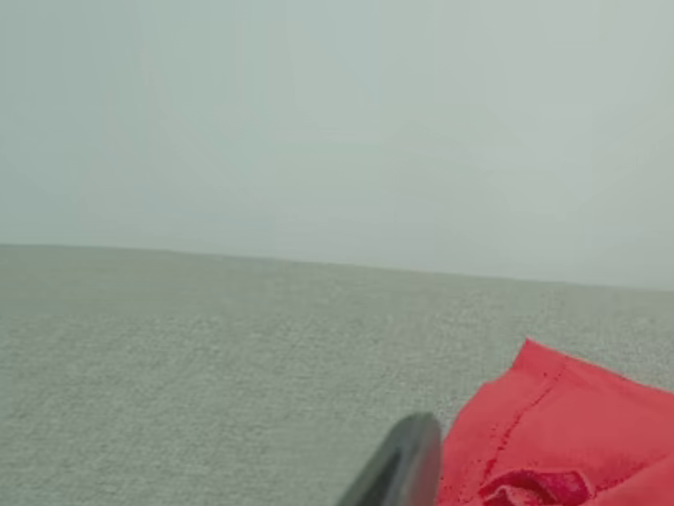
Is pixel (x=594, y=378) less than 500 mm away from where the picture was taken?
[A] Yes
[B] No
A
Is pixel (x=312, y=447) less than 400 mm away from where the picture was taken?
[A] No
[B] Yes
B
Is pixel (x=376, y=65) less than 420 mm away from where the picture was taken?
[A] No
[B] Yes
A
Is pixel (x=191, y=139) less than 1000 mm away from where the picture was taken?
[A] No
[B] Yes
B
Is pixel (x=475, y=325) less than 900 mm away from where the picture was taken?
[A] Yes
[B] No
A
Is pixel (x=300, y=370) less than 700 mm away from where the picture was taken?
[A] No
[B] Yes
B
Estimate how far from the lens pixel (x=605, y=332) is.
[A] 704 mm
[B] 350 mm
B
